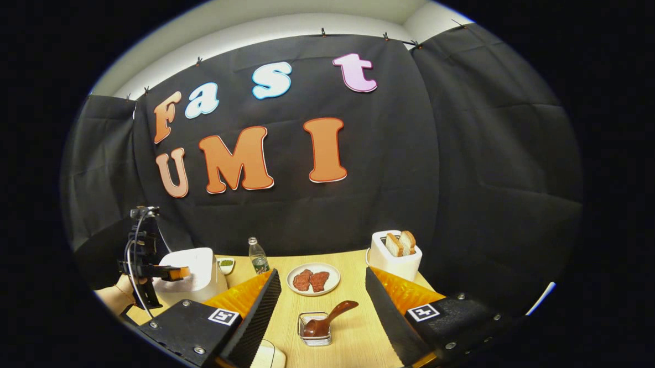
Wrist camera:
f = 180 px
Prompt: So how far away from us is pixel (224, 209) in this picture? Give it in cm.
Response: 73.0 cm

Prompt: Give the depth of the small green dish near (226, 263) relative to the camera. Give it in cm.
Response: 64.8 cm

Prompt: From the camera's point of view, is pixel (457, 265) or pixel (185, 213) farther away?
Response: pixel (185, 213)

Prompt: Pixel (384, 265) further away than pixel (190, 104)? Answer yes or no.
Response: no

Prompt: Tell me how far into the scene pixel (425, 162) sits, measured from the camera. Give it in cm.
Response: 71.1 cm

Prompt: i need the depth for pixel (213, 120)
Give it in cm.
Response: 65.3 cm

